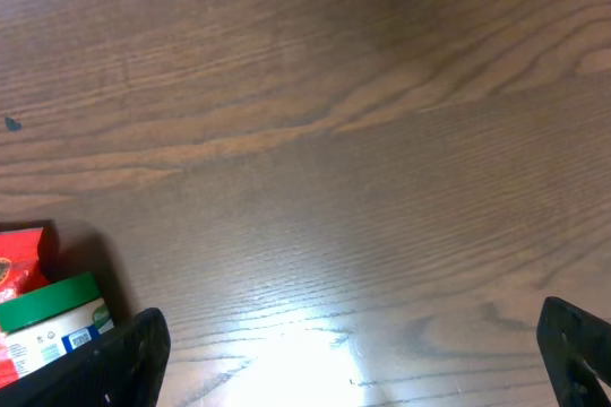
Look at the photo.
Which side of the barcode located at (48, 351) do I nudge, left or right, so it ends up farther from the middle of the image?
right

For a person standing where the camera is and facing the same way, which hand, left or right, is nearer to the barcode located at (48, 351)?
left

To retreat from the red snack bag located at (15, 277), should a gripper at the image's centre head right or left in the picture?
right

